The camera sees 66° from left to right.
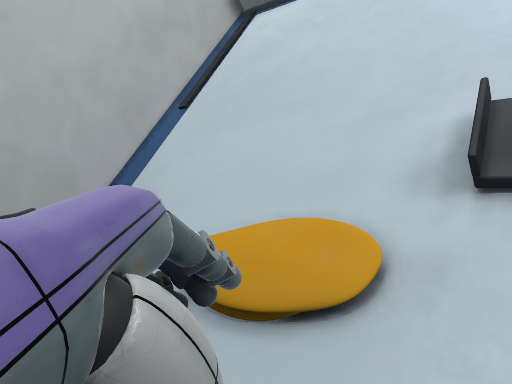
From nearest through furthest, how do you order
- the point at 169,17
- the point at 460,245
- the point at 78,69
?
the point at 460,245, the point at 78,69, the point at 169,17

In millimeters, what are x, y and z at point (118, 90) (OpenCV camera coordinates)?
(-956, -706, 2737)

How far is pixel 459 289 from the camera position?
1.128 feet

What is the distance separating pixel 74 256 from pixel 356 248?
0.352 m

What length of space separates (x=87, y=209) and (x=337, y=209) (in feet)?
1.324

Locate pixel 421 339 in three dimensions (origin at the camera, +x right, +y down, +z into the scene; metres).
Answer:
(0.140, 0.125, 0.332)

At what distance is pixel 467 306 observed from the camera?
0.332m

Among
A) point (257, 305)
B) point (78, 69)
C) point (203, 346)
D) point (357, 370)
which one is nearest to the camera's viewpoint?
point (203, 346)

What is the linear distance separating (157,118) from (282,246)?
274.7 centimetres

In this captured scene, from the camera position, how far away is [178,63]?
3162mm

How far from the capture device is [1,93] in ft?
7.120

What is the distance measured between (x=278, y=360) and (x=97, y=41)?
8.982 feet

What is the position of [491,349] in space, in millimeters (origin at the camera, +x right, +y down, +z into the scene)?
(181, 121, 303)

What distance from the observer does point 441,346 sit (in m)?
0.321

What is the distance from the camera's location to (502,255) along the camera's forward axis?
345 millimetres

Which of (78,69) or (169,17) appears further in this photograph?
(169,17)

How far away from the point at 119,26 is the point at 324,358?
9.518 feet

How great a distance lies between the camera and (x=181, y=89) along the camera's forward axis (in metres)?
3.185

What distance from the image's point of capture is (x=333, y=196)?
1.617 feet

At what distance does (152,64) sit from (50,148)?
102.2cm

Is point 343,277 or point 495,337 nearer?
point 495,337

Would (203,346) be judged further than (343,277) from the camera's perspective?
No

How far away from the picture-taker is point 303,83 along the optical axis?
71.8cm
